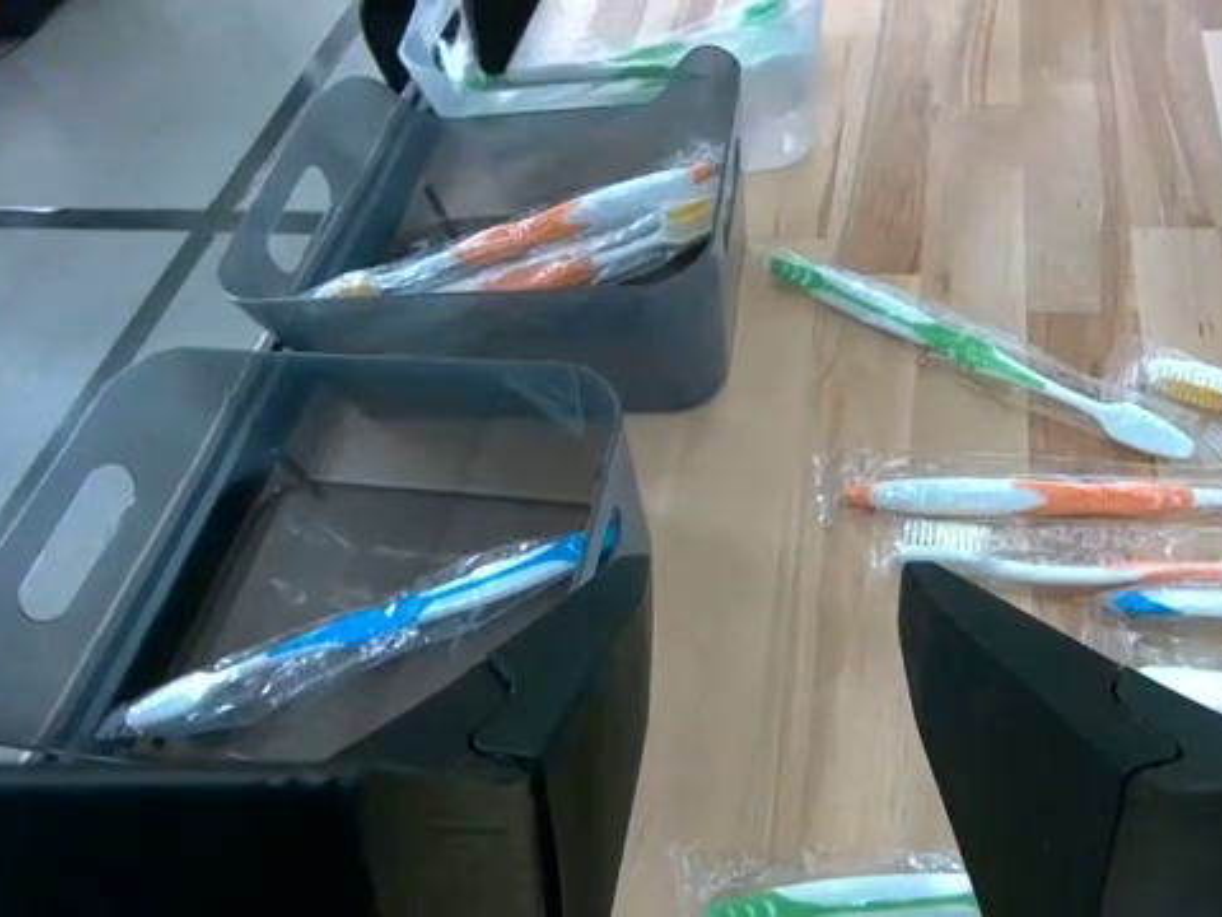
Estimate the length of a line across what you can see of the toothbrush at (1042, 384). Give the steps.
Real size ≈ 19.4 cm
Opposite edges: (772, 258), (1190, 453)
Apparent size = √((1190 - 772)² + (453 - 258)²) = 461 px
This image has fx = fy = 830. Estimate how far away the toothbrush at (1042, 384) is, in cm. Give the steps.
Distance from the camera = focal length × real size / apparent size = 830 × 19.4 / 461 = 34.9 cm
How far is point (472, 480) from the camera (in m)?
0.35
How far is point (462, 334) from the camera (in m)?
0.32
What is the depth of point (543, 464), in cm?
35.1
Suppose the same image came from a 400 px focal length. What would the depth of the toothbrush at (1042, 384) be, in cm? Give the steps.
Distance from the camera = focal length × real size / apparent size = 400 × 19.4 / 461 = 16.8 cm
